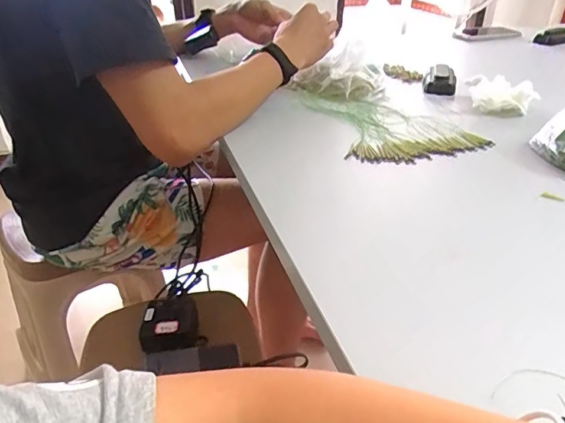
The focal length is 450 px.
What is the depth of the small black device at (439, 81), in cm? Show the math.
Opposite edges: (422, 80), (456, 79)
True size ~ 5.8 cm
Apparent size = sqrt((456 - 422)**2 + (80 - 79)**2) = 34 px
Depth = focal length * true size / apparent size = 450 * 5.8 / 34 = 76.8 cm
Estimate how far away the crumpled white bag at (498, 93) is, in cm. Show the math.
Opposite edges: (470, 95), (540, 95)
True size ~ 10.7 cm
Apparent size = 540 - 470 = 70 px
Depth = focal length * true size / apparent size = 450 * 10.7 / 70 = 68.8 cm
